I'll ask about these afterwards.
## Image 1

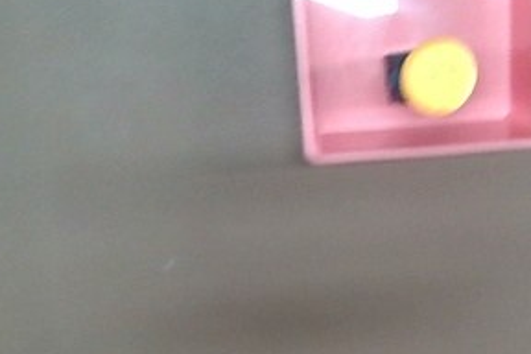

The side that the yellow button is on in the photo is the right.
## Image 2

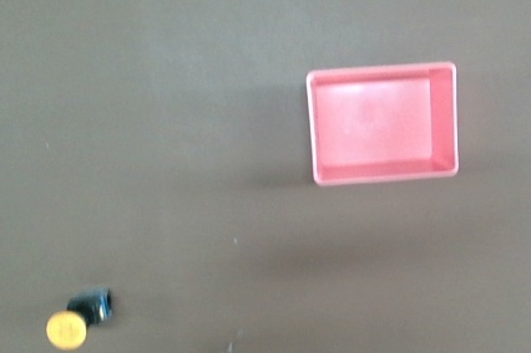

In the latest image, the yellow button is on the left.
